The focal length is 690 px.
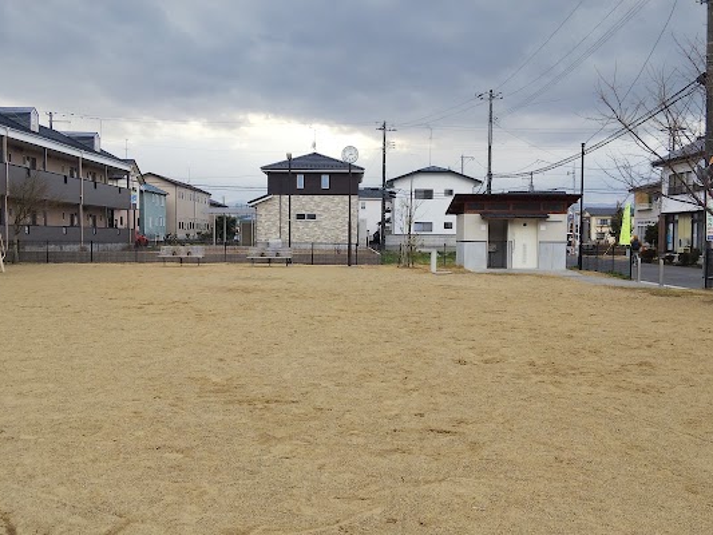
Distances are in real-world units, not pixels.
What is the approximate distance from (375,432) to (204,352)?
422 cm

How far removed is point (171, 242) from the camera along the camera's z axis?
60.2 metres

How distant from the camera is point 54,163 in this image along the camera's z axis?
41453mm

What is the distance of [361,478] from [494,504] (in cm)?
91

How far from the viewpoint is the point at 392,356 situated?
359 inches

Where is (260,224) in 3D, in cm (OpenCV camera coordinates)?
(-715, -323, 5135)

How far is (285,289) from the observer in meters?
18.9

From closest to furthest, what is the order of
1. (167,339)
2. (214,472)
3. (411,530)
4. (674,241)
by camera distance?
(411,530)
(214,472)
(167,339)
(674,241)

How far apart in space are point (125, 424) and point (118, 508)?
186 cm

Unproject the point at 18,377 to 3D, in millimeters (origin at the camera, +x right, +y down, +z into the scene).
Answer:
(-3706, 1208, 7577)

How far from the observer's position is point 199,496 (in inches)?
167

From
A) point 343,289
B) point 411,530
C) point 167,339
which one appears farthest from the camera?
point 343,289

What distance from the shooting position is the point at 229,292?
58.7 ft

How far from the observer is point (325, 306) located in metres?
14.8

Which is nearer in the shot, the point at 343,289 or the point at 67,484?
the point at 67,484

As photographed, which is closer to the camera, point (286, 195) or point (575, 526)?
point (575, 526)

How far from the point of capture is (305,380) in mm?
7641

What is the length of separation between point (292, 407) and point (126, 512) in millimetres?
2591

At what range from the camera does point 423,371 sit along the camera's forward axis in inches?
323

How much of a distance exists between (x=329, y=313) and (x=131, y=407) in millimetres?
7384

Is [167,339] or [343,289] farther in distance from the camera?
[343,289]

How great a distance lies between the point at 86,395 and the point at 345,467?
3283 mm

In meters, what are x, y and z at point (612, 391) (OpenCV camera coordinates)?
(2.67, 1.30, 7.24)
